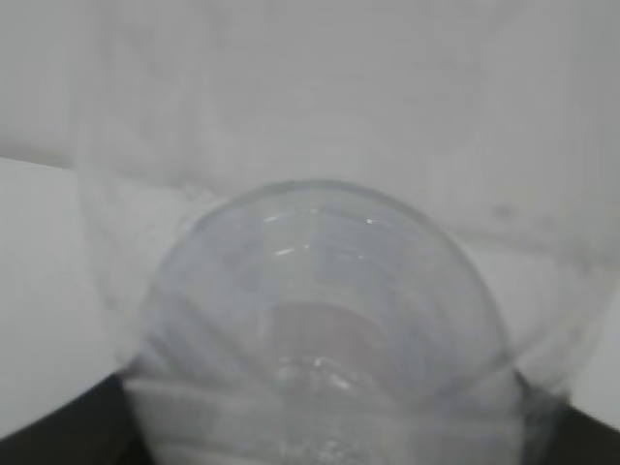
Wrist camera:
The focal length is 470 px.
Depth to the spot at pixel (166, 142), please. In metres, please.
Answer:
~0.343 metres
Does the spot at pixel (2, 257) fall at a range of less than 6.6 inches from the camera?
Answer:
No
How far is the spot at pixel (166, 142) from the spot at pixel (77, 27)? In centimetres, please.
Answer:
~8.9 centimetres
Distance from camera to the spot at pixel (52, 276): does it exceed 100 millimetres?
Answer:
Yes
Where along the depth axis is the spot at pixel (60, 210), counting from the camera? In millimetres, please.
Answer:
~320 millimetres
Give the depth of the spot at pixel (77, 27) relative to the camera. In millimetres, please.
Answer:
~299 millimetres
